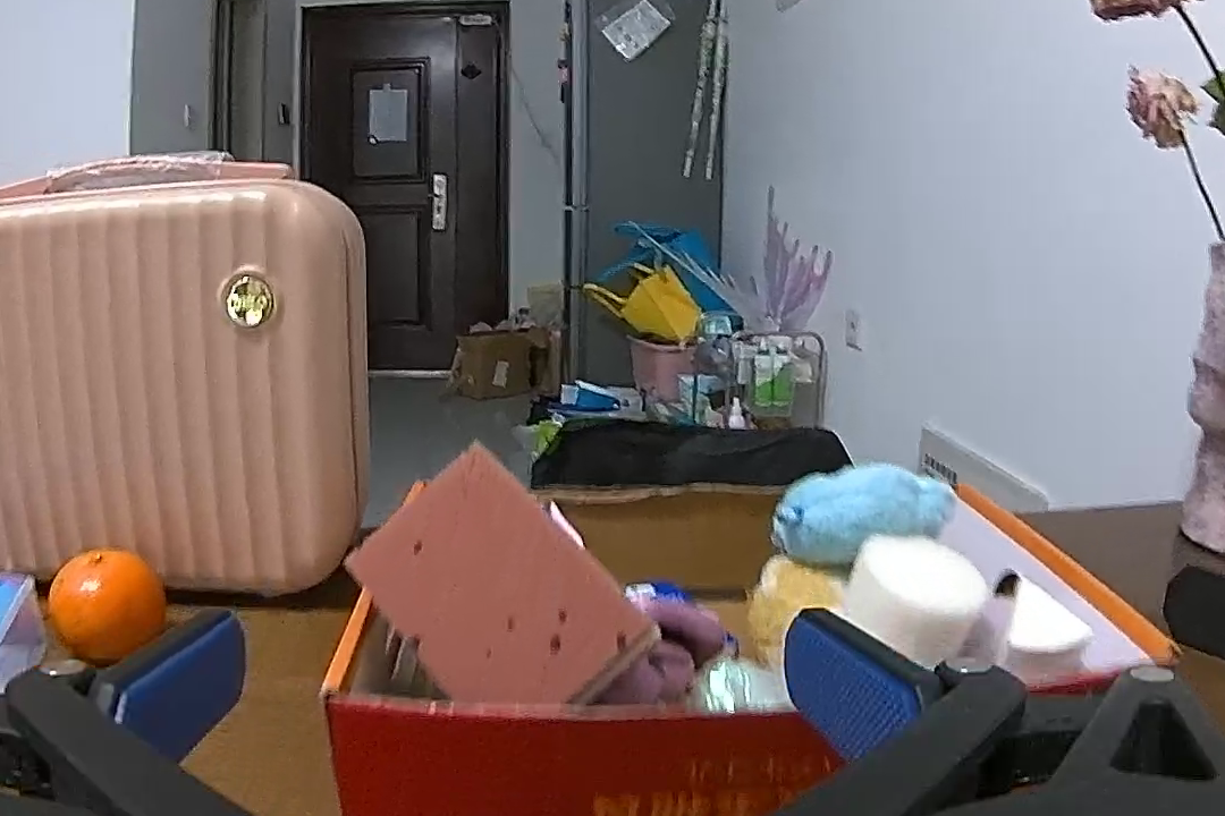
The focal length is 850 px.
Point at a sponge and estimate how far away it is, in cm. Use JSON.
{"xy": [506, 596], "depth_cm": 29.0}
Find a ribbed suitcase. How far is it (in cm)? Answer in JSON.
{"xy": [120, 387], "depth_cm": 42.9}
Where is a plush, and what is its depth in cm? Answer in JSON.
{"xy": [863, 515], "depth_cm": 35.0}
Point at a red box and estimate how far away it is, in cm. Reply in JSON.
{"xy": [557, 766], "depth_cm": 25.9}
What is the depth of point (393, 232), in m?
4.710
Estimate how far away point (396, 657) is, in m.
0.352
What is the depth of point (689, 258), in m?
2.555
